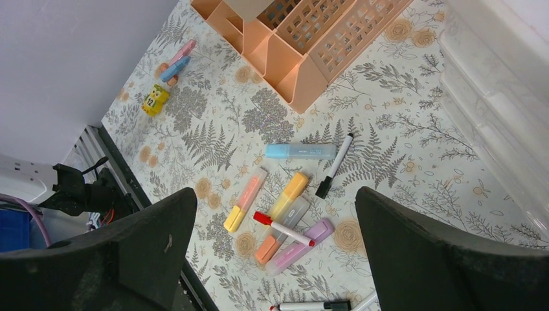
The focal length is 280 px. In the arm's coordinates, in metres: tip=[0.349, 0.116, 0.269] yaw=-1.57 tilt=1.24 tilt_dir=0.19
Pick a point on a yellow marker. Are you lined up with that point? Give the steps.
Yellow marker: pixel (294, 188)
Going straight down, the gripper lands at: (375, 227)
Gap right in the picture ≈ -0.108 m
Gap up in the picture ≈ 0.061 m
Picture right, in the arm's axes = (cos(yaw), sin(yaw)) = (cos(-1.57), sin(-1.57)) = (0.001, -1.000)
Picture up, in the arm's axes = (-sin(yaw), cos(yaw)) = (1.000, 0.001)
Move = gap right × picture right + gap up × picture up = -0.108 × (0.001, -1.000) + 0.061 × (1.000, 0.001) = (0.061, 0.108) m
Goal = tip + move = (0.349, 0.116) + (0.061, 0.108) = (0.410, 0.224) m
Length of the move = √(0.061² + 0.108²) = 0.124 m
Lined up (within 0.02 m)? 0.124 ≥ 0.02, so no
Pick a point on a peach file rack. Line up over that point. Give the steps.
Peach file rack: pixel (305, 38)
Going straight down, the gripper lands at: (375, 227)
Gap right in the picture ≈ -0.074 m
Gap up in the picture ≈ 0.315 m
Picture right, in the arm's axes = (cos(yaw), sin(yaw)) = (cos(-1.57), sin(-1.57)) = (0.001, -1.000)
Picture up, in the arm's axes = (-sin(yaw), cos(yaw)) = (1.000, 0.001)
Move = gap right × picture right + gap up × picture up = -0.074 × (0.001, -1.000) + 0.315 × (1.000, 0.001) = (0.315, 0.074) m
Goal = tip + move = (0.349, 0.116) + (0.315, 0.074) = (0.664, 0.190) m
Length of the move = √(0.315² + 0.074²) = 0.324 m
Lined up before moving (within 0.02 m)? 0.324 ≥ 0.02, so no
